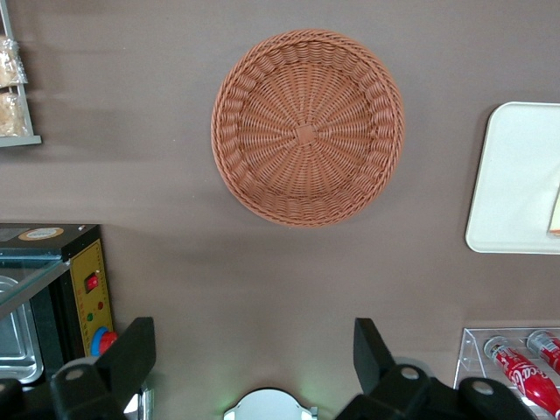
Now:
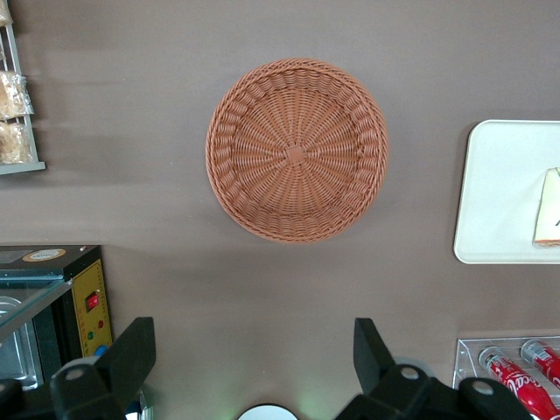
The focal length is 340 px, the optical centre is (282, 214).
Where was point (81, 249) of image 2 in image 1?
[80, 229]
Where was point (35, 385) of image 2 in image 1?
[34, 366]
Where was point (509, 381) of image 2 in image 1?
[515, 372]
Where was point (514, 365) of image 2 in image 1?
[521, 355]
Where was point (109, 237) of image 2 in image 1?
[109, 216]
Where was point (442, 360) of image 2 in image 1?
[446, 348]
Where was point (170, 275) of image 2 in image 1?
[171, 257]
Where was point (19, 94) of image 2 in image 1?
[11, 61]
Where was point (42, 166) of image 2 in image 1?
[37, 140]
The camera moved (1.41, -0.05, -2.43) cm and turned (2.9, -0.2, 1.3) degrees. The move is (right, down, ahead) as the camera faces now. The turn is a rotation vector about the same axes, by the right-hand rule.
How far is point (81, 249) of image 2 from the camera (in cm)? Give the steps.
Match in image 1: (80, 229)
Lens distortion: small
With the camera's turn undone = (80, 229) rotated by (-2.9, 0.2, -1.3) degrees = (81, 251)
Parallax in y = 251 − 249 = 2 px, too small to triangulate
Depth by eye ≈ 59.3 cm
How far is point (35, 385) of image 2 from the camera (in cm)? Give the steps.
Match in image 1: (34, 366)
Lens distortion: small
With the camera's turn undone = (34, 366) rotated by (-2.9, 0.2, -1.3) degrees = (33, 392)
Parallax in y = 392 − 385 = 7 px, too small to triangulate
Depth by eye ≈ 53.9 cm
